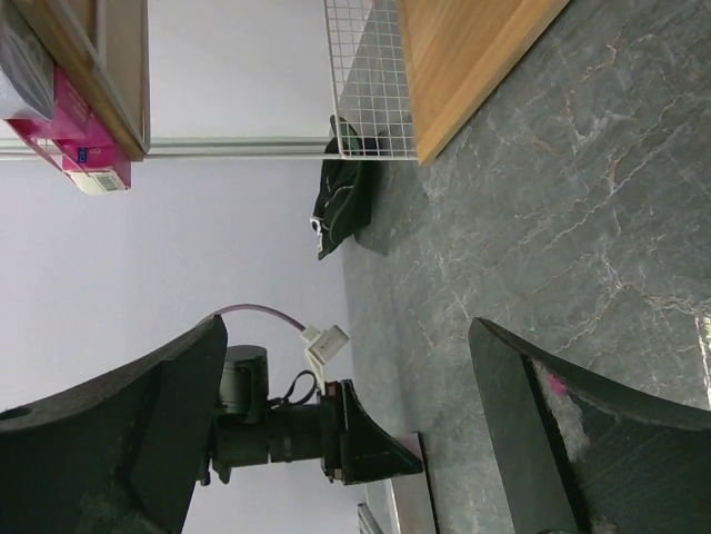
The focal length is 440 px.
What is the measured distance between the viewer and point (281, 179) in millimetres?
894

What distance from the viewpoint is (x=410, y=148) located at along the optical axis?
433mm

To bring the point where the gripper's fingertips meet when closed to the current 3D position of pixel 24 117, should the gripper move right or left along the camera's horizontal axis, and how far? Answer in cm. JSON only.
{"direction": "left", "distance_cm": 15.5}

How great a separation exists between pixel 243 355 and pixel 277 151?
0.555m

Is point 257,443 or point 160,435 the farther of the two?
point 257,443

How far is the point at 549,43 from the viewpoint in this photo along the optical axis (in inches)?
9.01

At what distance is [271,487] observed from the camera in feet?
2.671

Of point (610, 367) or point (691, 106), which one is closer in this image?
point (691, 106)

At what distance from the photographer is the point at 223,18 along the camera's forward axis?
52.5cm

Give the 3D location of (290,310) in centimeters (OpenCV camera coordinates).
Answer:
(-12.5, 8.5, 86.1)

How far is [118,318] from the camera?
2.611ft

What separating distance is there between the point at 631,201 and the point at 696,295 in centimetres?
4.7

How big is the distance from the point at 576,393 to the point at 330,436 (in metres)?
0.383

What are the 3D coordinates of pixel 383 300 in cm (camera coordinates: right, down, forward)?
(3.9, 4.3, 56.8)

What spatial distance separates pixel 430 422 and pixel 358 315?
0.992ft

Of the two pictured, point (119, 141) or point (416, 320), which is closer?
point (119, 141)

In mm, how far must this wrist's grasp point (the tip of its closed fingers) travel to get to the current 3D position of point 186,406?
58

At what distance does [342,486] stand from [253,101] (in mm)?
729

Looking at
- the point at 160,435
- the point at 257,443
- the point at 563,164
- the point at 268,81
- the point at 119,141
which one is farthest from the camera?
the point at 268,81

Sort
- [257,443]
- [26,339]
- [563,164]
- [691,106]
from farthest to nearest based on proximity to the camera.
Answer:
[26,339]
[257,443]
[563,164]
[691,106]

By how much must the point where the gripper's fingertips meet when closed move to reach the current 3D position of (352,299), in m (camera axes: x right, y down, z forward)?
(0.000, 0.034, 0.603)

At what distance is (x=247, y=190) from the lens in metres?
0.876

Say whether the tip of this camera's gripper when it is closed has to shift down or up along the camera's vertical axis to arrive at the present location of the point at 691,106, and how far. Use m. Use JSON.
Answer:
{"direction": "up", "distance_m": 0.080}

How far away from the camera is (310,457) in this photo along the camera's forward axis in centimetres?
44.4

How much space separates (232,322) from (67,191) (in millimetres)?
393

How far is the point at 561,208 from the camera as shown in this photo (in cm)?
23.0

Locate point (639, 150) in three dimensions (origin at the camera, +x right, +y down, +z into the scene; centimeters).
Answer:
(12.0, -4.9, 18.1)
